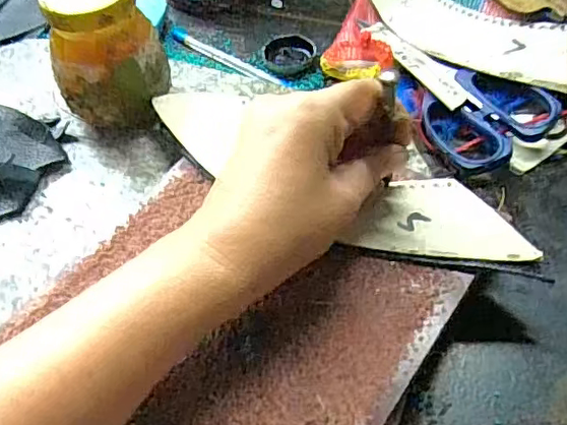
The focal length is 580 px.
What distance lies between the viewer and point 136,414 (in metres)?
0.261

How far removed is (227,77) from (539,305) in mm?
264

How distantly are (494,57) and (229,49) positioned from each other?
20.9 centimetres

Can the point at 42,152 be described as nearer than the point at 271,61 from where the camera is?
Yes

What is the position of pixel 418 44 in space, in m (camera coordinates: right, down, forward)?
(0.104, -0.130, 0.449)

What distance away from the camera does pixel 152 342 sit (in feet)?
0.730

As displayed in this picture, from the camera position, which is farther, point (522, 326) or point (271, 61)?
point (271, 61)

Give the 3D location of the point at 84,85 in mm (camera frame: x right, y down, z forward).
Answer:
(-124, -79, 363)

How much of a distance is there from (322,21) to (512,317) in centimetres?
30.0

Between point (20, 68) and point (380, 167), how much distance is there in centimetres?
31.0

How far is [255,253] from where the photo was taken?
0.240 m

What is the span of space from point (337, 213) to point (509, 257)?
0.336ft

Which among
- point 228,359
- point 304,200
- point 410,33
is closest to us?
point 304,200

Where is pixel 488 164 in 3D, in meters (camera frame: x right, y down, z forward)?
(0.132, -0.031, 0.373)

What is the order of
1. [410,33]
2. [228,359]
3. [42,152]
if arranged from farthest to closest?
[410,33], [42,152], [228,359]

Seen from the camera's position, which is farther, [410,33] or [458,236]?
[410,33]

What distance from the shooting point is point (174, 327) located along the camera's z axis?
0.226 metres

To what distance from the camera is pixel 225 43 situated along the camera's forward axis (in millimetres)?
487

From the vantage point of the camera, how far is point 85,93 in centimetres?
36.5

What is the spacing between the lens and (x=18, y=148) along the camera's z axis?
37.1 centimetres

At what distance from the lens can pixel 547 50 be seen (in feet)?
1.330

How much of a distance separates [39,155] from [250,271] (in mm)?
207

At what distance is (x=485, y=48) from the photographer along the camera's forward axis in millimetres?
417
